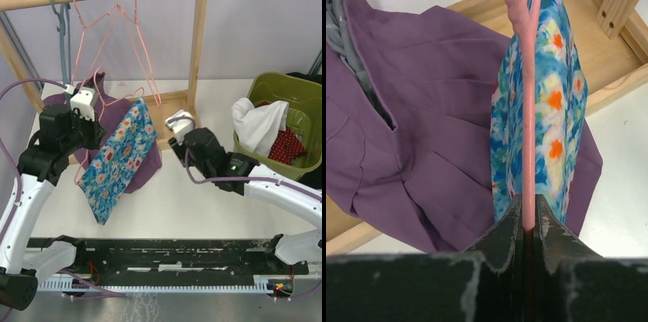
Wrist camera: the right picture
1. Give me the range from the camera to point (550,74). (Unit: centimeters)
That's 20.1 centimeters.
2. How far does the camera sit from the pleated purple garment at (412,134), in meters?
The camera is 0.391 meters from the pleated purple garment at (412,134).
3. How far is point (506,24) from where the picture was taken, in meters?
Maybe 0.473 meters.
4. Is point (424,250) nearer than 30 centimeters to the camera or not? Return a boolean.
false
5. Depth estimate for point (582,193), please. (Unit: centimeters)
Around 40.6 centimeters.
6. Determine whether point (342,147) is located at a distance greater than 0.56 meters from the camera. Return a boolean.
false
